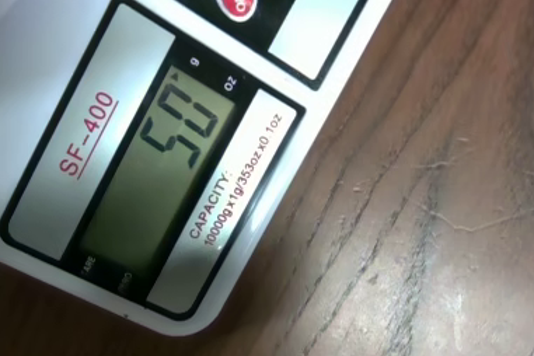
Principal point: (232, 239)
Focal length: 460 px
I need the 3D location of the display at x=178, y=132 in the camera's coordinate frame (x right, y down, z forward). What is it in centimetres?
(-1.4, -2.8, 12.1)
